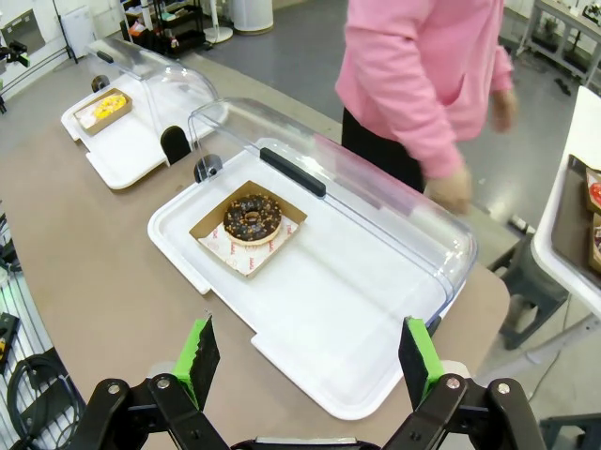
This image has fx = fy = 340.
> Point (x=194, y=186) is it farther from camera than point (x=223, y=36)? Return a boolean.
false
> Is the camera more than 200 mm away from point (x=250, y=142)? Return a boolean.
true
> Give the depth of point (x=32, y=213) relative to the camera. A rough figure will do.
585 mm
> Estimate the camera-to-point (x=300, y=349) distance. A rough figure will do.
439 mm
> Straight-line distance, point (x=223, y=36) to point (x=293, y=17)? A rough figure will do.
869 mm
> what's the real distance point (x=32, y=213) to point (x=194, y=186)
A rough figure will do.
409 mm
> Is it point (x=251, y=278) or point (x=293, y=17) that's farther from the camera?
point (x=293, y=17)
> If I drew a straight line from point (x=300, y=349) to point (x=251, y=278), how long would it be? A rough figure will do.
130 mm
